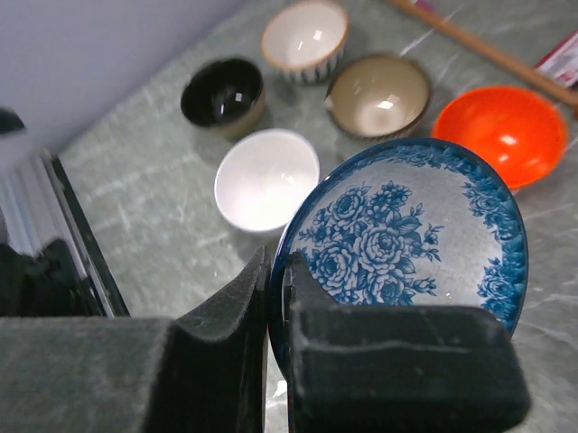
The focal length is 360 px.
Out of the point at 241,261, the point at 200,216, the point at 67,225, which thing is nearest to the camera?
the point at 241,261

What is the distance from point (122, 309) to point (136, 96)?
34.2 cm

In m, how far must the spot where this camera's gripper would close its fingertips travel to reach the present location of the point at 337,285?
0.029

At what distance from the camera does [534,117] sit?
1.123 feet

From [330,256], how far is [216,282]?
0.289 m

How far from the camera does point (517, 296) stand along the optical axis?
16.1 centimetres

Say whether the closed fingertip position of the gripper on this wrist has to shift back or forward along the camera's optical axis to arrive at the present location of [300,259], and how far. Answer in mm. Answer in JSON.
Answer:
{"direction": "back", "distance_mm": 20}

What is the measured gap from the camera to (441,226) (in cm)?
16.9

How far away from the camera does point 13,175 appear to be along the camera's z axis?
22.96 inches

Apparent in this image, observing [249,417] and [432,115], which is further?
[432,115]

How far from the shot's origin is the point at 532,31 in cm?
42.3

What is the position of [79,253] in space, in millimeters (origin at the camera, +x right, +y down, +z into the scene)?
(-299, 54, 486)

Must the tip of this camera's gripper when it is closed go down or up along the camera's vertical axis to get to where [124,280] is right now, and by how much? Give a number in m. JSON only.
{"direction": "down", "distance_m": 0.070}

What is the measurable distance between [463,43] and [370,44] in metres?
0.118

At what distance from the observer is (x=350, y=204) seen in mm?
160

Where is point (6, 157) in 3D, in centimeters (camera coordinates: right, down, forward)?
(-47.1, -9.2, 57.2)

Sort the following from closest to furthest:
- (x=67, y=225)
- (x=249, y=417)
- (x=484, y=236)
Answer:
1. (x=249, y=417)
2. (x=484, y=236)
3. (x=67, y=225)

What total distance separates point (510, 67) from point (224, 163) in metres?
0.336

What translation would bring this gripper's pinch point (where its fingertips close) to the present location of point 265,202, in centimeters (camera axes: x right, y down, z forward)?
(-3.3, -3.1, 27.9)

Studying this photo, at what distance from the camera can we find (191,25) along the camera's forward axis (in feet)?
1.921

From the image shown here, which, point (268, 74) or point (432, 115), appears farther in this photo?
point (268, 74)

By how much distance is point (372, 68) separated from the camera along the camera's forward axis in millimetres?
411

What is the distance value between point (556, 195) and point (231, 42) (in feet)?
1.605

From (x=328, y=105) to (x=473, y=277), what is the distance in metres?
0.276

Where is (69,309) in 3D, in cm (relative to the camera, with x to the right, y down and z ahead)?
(-27.7, 11.7, 42.9)

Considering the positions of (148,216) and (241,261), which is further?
(148,216)

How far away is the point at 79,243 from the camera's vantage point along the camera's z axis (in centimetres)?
49.6
